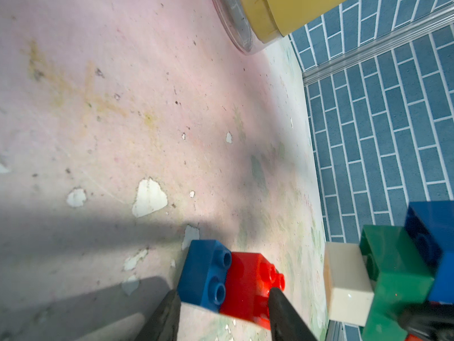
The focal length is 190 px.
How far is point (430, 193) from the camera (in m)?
0.51
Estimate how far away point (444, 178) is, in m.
0.50
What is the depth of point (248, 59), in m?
0.23
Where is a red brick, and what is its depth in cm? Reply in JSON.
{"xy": [247, 286], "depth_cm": 9.7}
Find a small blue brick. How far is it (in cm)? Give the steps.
Location: (204, 274)
Edges: (183, 266), (226, 279)
Apparent size = √((226 − 183)² + (279 − 266)²) = 45 px
Physical size ≈ 2.4 cm
Depth = focal length × physical size / apparent size = 190 × 2.4 / 45 = 10.1 cm
